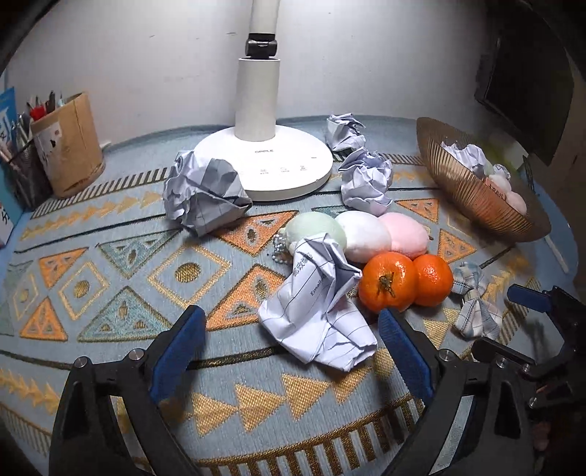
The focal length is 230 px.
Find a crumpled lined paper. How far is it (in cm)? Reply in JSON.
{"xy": [315, 315], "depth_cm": 11.9}
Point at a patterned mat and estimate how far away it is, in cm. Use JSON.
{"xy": [110, 275], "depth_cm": 13.2}
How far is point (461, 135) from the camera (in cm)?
29.5
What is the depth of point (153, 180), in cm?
20.8
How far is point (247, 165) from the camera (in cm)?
20.8
